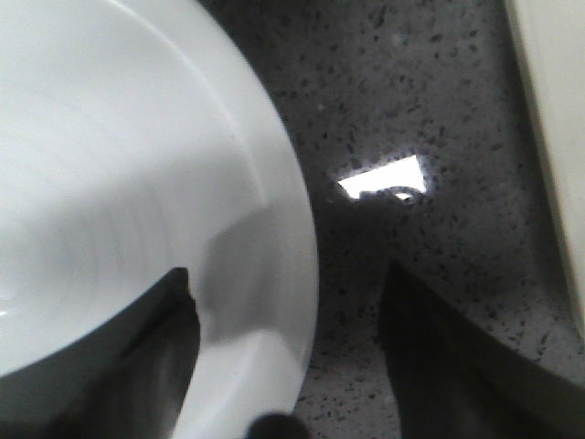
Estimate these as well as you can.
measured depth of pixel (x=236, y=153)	0.12 m.
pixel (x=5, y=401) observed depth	0.07 m.
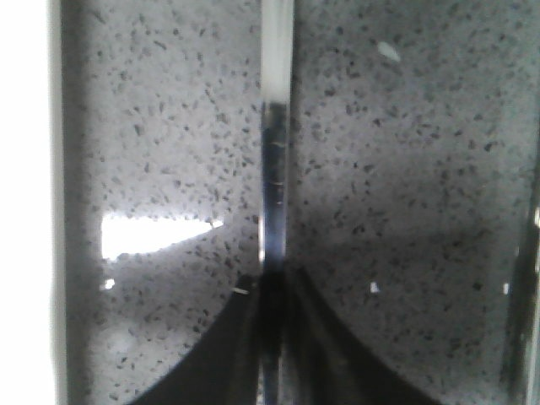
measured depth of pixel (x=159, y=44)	0.12 m.
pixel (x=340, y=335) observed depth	0.08 m.
